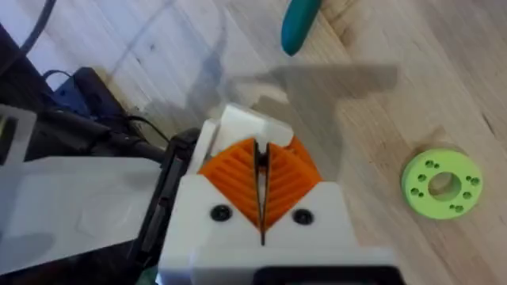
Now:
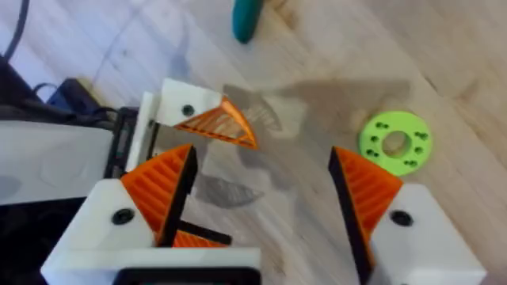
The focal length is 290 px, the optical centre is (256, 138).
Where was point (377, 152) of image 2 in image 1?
[422, 192]
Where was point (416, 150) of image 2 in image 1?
[464, 194]
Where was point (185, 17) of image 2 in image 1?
[226, 15]
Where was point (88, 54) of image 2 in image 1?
[109, 42]
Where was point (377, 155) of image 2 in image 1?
[422, 195]
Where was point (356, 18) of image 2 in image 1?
[419, 43]
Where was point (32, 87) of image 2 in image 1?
[41, 73]
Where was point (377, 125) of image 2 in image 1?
[426, 163]
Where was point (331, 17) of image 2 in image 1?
[391, 37]
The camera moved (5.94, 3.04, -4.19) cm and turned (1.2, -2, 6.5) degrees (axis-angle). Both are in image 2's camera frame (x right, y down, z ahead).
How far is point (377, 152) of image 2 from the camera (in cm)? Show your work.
In image 1: (422, 192)
Lens distortion: small
With the camera's turn undone = (422, 192) rotated by (-1.2, 2, -6.5) degrees = (442, 179)
Parallax in x = 442 - 377 = 65 px
Pixels from centre = 442 - 256 = 186 px
Depth = (focal length * move right - pixels from centre * move ahead) / parallax = (290 * 5.94 - 186 * (-4.19)) / 65 = (1722.6 - (-779.34)) / 65 = 2501.94 / 65 = 38.5 cm
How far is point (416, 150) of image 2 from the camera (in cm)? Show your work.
In image 1: (464, 194)
Lens distortion: small
With the camera's turn undone = (464, 194) rotated by (-1.2, 2, -6.5) degrees = (486, 177)
Parallax in x = 486 - 416 = 70 px
Pixels from centre = 486 - 256 = 230 px
Depth = (focal length * move right - pixels from centre * move ahead) / parallax = (290 * 5.94 - 230 * (-4.19)) / 70 = (1722.6 - (-963.7)) / 70 = 2686.3 / 70 = 38.4 cm
